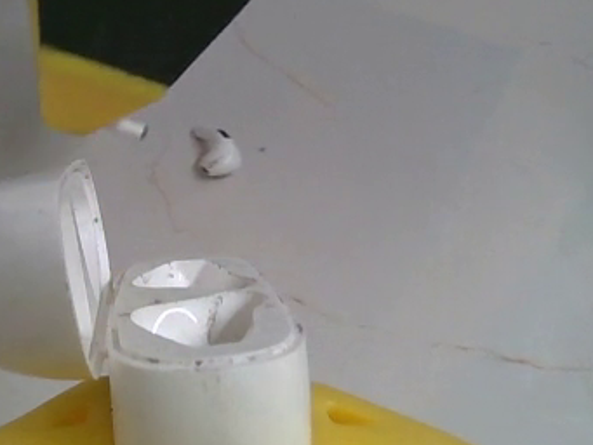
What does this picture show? An open white earbud case stands in the foreground with a white earbud lying on a pale, marbled surface behind it, and yellow parts show at the edges.
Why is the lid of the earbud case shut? The lid isn't shut; it is standing open.
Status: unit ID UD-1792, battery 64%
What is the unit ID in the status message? The unit ID is UD-1792.
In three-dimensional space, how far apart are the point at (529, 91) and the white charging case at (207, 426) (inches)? approx. 14.1 inches
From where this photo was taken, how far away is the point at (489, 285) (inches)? approx. 10.6 inches
